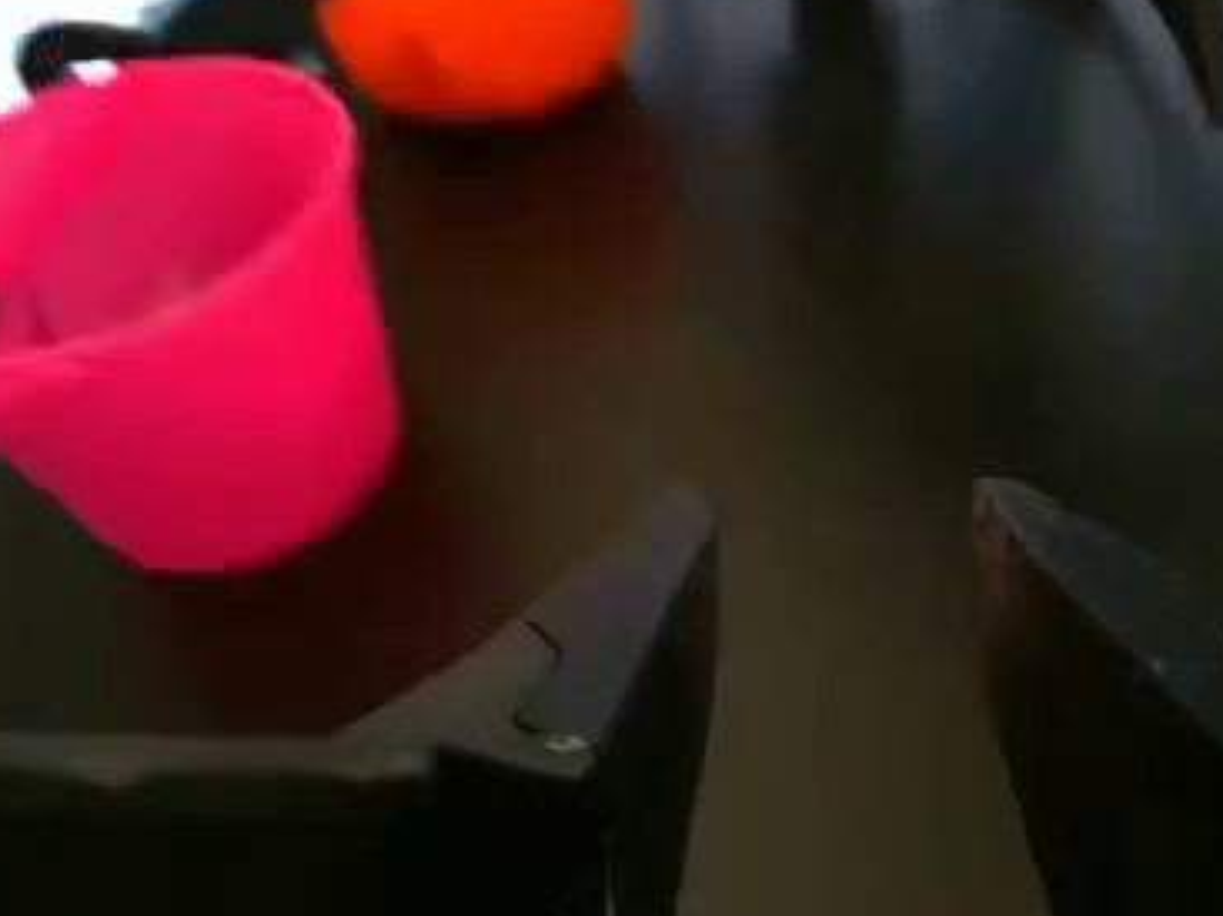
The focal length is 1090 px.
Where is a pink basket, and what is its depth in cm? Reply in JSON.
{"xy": [108, 295], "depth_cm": 39.0}
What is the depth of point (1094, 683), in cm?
7.6
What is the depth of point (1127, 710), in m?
0.072
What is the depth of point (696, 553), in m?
0.088
